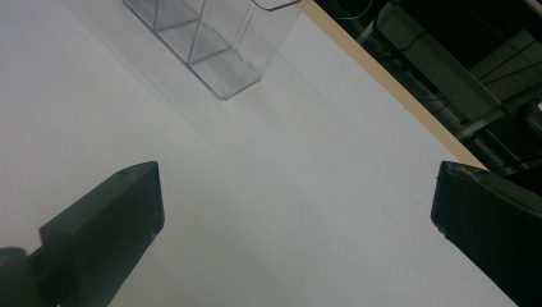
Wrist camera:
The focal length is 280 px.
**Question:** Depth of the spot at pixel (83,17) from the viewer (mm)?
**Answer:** about 210 millimeters

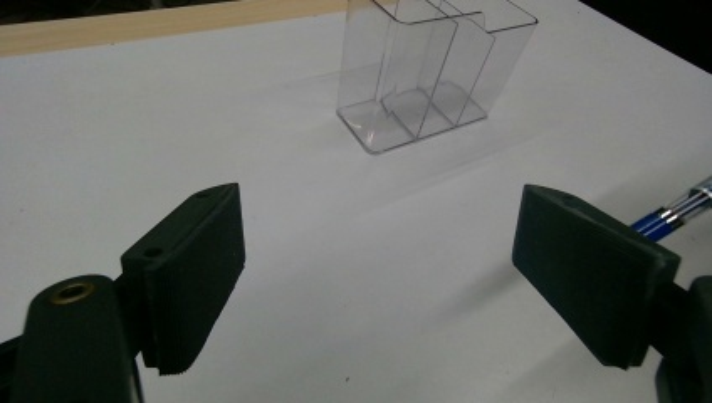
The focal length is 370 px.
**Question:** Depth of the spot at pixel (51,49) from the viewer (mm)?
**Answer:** about 340 millimeters

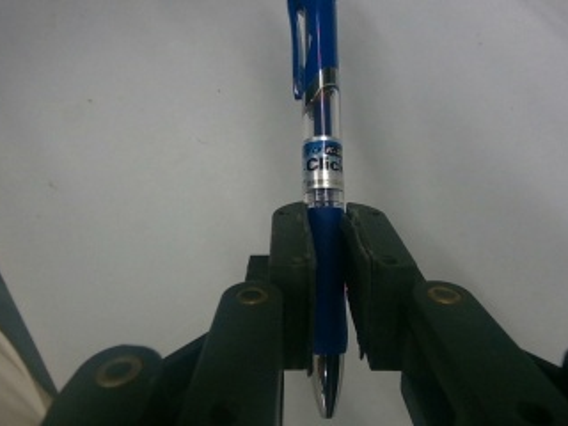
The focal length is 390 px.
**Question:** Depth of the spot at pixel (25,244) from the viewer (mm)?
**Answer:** about 168 millimeters

